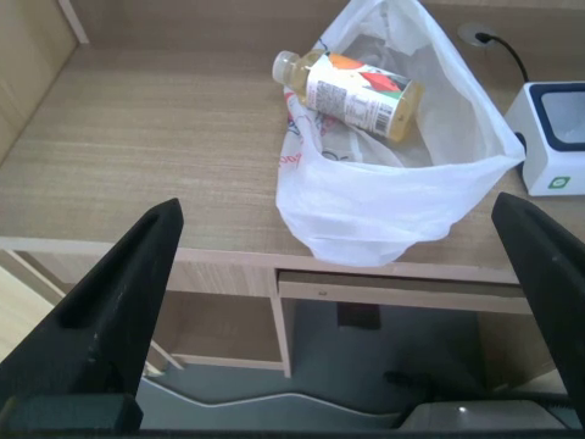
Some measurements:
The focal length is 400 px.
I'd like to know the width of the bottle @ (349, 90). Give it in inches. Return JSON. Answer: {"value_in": 2.6}
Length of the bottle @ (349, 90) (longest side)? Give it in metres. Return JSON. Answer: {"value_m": 0.170}
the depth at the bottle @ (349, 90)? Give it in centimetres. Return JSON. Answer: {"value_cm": 42.4}
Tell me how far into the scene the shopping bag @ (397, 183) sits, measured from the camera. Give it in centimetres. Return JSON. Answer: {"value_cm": 28.9}
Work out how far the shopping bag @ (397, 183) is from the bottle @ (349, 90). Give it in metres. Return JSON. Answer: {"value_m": 0.177}
